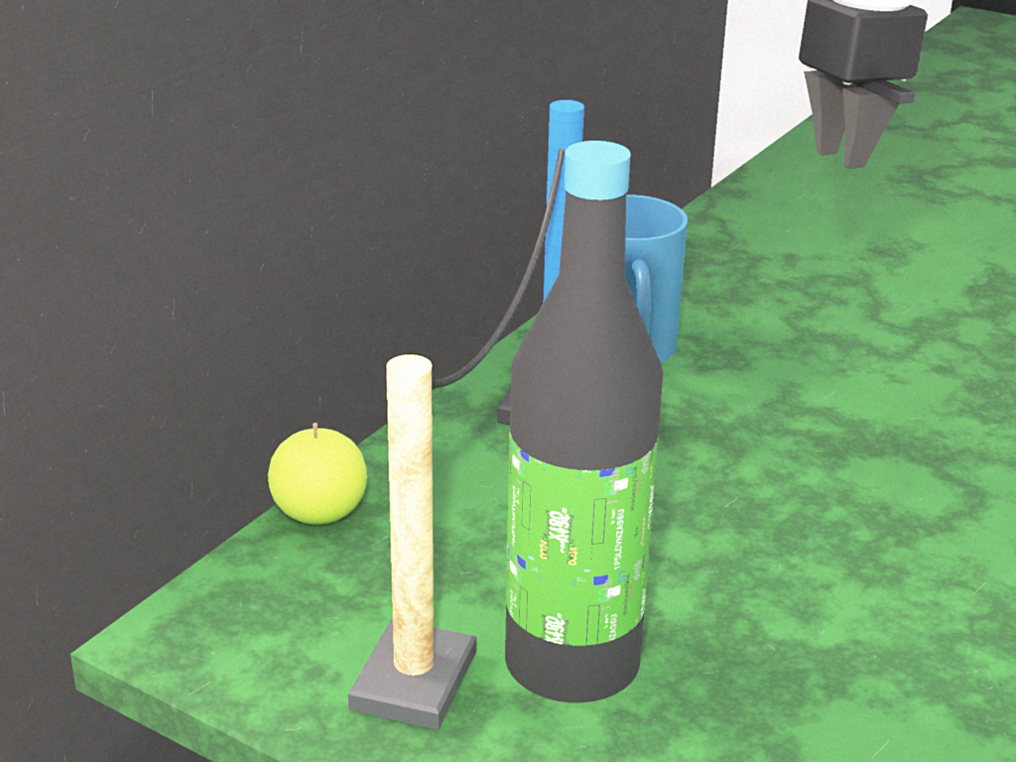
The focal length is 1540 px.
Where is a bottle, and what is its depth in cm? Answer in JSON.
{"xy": [582, 454], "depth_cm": 75.3}
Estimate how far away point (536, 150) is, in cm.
183.0
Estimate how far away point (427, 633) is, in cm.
81.8
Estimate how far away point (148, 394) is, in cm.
136.2
